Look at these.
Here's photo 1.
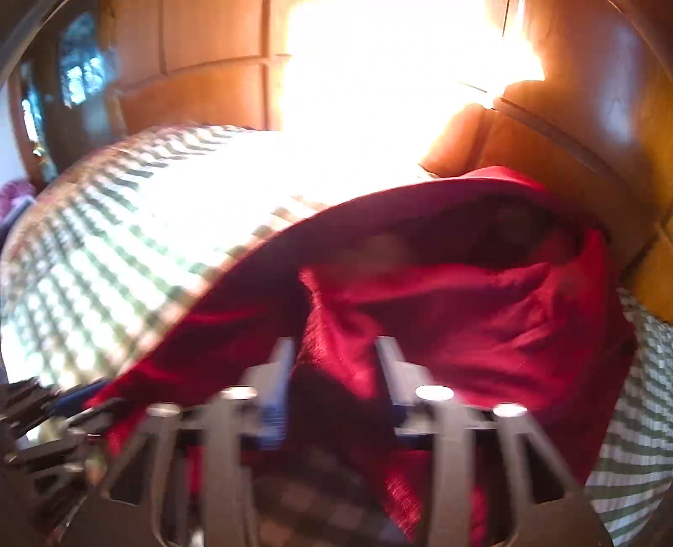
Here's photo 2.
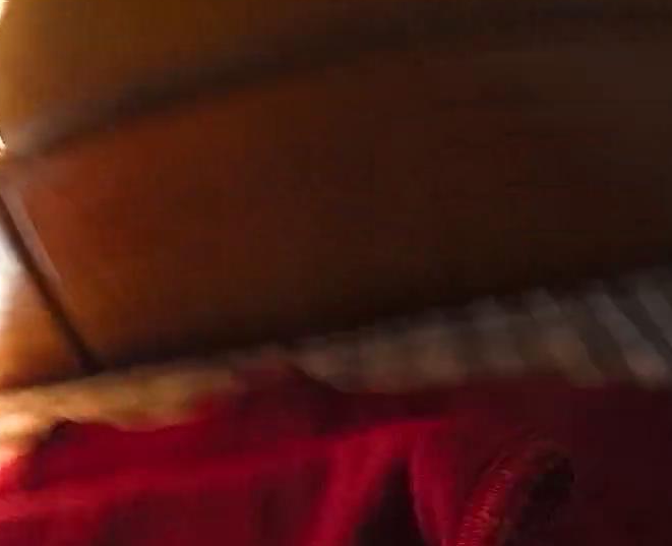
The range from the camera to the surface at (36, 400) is 0.352 m.
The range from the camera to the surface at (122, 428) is 0.286 m.
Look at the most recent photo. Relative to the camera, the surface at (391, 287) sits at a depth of 0.341 m.
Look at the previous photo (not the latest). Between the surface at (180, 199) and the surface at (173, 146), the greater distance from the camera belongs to the surface at (173, 146).
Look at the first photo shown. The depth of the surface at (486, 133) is 0.303 m.
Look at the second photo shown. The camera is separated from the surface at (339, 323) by 0.353 m.
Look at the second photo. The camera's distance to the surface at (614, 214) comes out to 0.309 m.
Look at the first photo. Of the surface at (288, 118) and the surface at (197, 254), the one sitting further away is the surface at (288, 118).
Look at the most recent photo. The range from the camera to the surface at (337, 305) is 0.347 m.
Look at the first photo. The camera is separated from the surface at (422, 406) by 0.072 m.
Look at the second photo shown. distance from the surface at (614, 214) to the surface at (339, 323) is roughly 0.161 m
